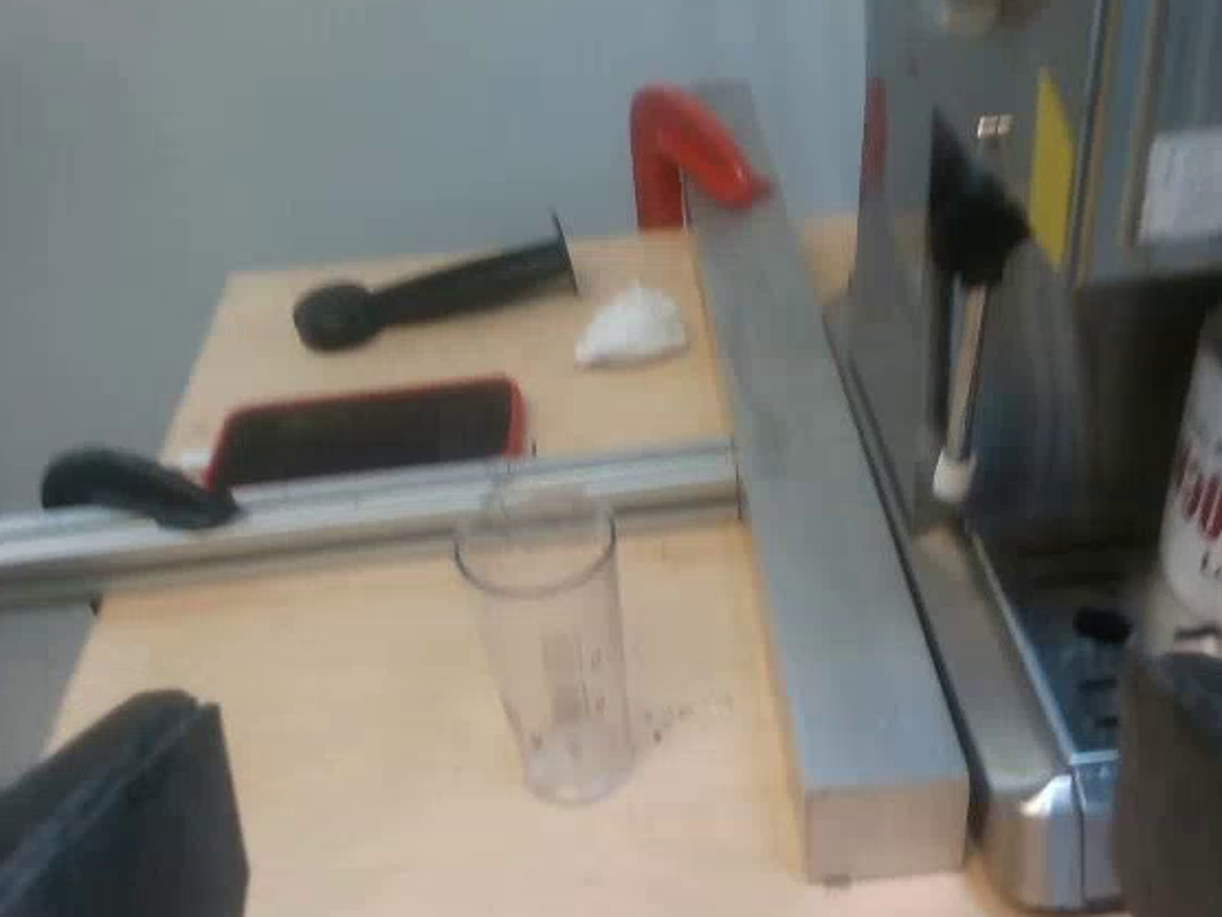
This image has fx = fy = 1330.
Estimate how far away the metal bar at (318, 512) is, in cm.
58.0
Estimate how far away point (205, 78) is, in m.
1.017
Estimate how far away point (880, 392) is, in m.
0.532
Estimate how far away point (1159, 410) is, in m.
0.463
